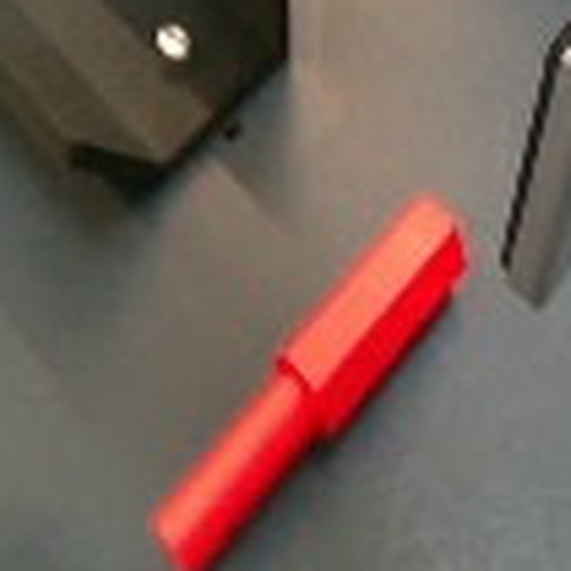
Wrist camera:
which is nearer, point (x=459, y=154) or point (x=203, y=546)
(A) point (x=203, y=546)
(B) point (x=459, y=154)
A
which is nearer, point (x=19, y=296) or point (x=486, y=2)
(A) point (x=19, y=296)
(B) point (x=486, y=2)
A
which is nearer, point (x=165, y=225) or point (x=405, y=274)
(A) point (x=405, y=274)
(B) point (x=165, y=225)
A
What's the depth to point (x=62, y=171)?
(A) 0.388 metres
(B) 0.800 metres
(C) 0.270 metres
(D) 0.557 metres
C
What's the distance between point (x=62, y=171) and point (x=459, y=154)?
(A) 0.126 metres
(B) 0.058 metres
A
